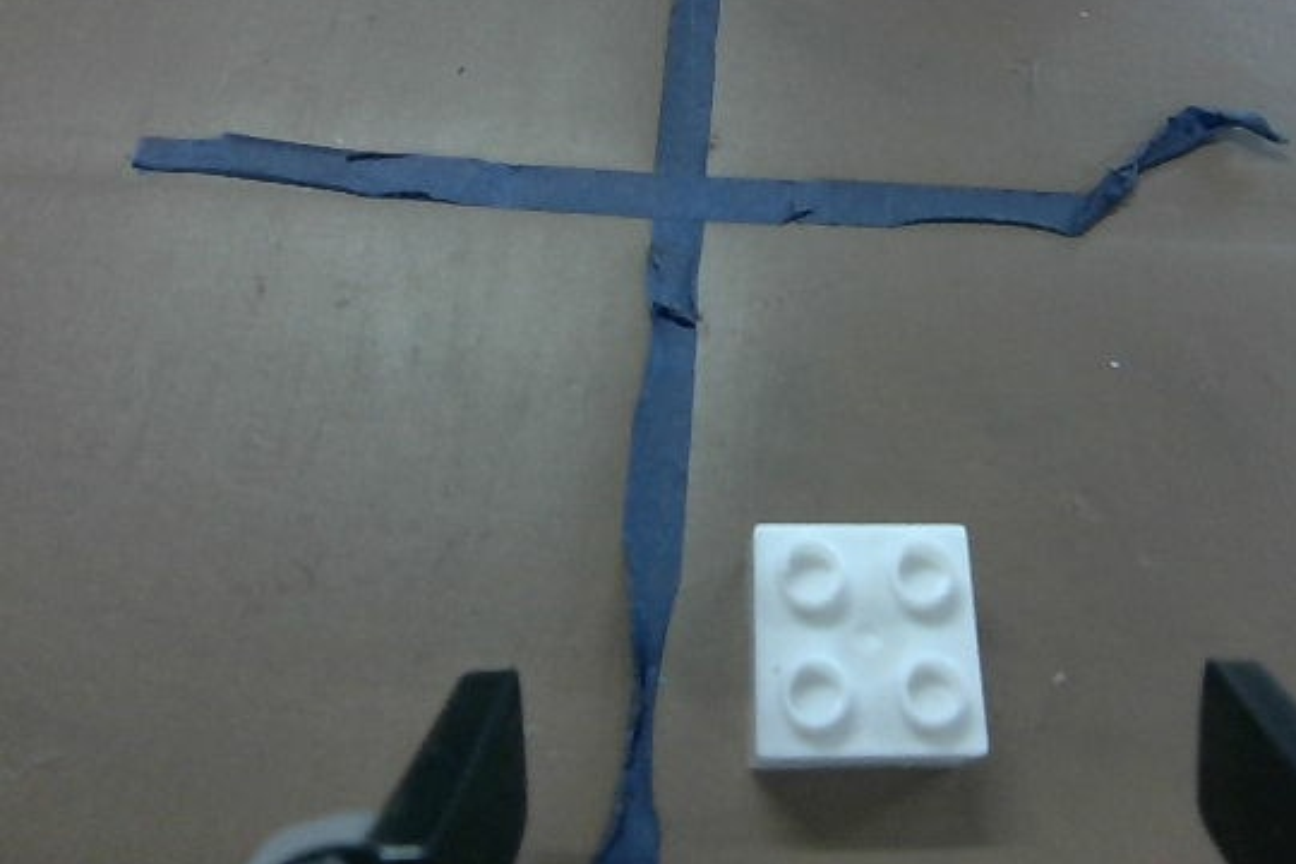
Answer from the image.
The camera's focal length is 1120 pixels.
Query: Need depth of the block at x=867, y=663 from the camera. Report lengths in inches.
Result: 6.2 inches
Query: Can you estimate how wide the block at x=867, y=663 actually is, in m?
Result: 0.031 meters
